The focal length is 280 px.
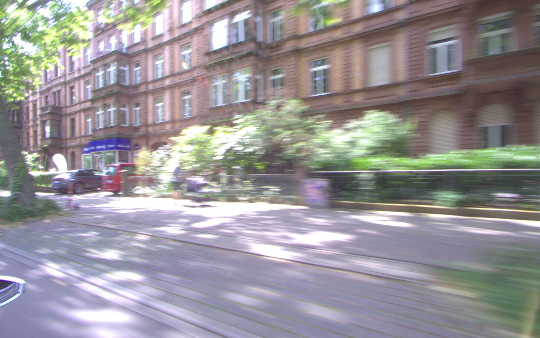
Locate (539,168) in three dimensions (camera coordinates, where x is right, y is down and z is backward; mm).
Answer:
(7059, -151, -7258)

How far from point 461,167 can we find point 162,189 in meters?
13.3

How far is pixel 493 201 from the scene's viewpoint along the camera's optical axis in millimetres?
7707

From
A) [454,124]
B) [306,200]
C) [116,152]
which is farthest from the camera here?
[116,152]

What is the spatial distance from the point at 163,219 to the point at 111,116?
23.3 m

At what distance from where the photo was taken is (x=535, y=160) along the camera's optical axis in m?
7.23

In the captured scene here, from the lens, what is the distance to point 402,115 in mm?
14110

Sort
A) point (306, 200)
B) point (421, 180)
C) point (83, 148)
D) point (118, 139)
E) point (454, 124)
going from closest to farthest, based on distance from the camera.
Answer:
point (421, 180)
point (306, 200)
point (454, 124)
point (118, 139)
point (83, 148)

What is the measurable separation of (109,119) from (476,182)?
28998 millimetres

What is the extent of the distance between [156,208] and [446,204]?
33.1 ft

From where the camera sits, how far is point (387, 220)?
7.57 metres

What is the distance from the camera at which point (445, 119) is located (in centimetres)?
1316

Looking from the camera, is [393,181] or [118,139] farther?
[118,139]

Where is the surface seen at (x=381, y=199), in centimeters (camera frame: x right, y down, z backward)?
(365, 81, -904)

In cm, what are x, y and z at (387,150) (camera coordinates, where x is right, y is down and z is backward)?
(472, -92, -1109)

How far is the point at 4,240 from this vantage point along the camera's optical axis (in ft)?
21.3

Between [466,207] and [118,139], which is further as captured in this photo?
[118,139]

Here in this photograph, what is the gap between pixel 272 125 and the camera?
36.9 feet

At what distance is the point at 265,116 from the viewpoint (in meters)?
11.9

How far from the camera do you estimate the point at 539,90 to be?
1043cm

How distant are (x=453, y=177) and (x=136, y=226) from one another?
353 inches

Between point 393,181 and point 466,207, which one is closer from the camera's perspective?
point 466,207

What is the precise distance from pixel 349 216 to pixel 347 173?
8.00 feet
